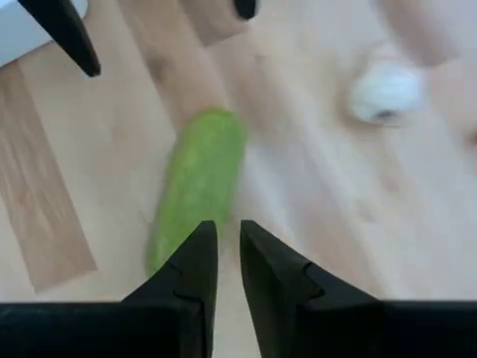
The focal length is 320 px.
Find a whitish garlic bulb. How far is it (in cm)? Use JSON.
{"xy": [388, 90], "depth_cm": 19.1}
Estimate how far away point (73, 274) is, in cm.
21.9
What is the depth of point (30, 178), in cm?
23.1
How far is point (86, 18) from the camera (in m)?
0.249
